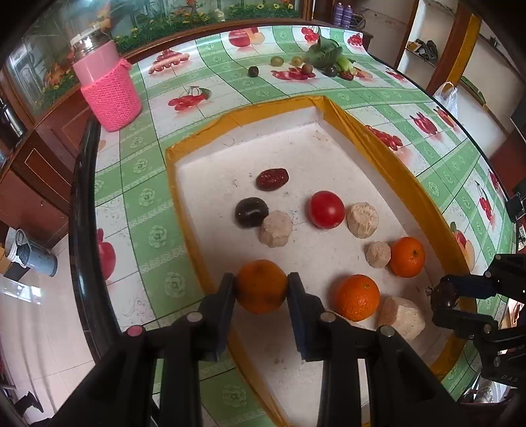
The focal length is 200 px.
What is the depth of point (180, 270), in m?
0.15
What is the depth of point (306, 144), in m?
0.21
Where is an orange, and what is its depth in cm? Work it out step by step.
Location: (261, 286)
Endpoints: (237, 288), (287, 285)
Size in pixels = √((287 - 237)² + (288 - 285)²) = 50 px
True size ≈ 2.7 cm
Distance from the camera = focal length × true size / size in pixels = 200 × 2.7 / 50 = 10.8 cm
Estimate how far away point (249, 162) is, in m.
0.20
